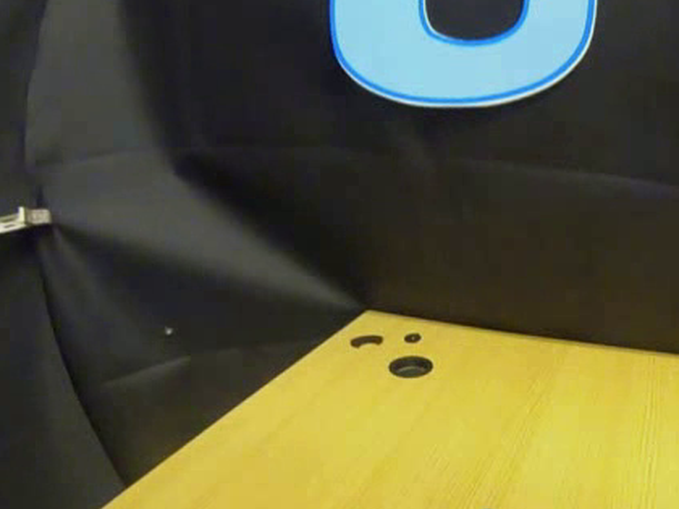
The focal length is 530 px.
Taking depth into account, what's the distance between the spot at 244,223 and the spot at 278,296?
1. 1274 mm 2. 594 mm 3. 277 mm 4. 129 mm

4

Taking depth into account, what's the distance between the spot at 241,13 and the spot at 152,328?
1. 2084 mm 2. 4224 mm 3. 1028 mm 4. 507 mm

4

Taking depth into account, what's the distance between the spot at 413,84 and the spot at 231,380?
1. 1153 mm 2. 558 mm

2

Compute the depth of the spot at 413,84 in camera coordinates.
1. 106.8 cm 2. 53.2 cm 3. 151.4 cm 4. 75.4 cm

2

